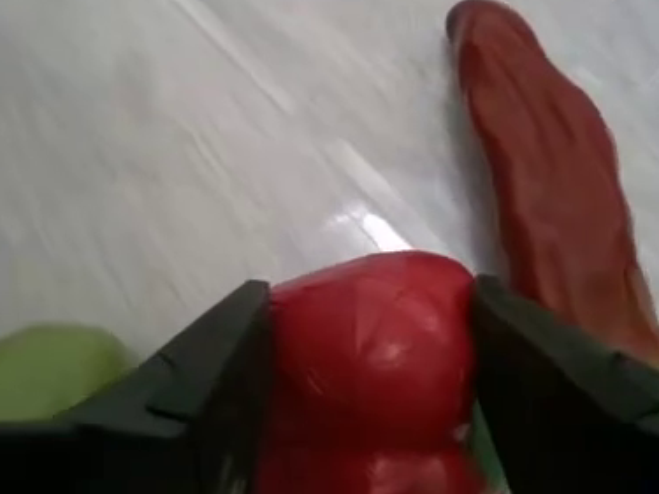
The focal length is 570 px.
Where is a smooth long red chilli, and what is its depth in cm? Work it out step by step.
Pixel: (557, 190)
Endpoints: (498, 217), (617, 177)
Apparent span = √((617 - 498)² + (217 - 177)²) = 126 px
Real span ≈ 3.1 cm
Depth = focal length × real span / apparent span = 570 × 3.1 / 126 = 14.0 cm
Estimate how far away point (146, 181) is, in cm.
17.4
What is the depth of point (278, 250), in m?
0.164
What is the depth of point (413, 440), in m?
0.086
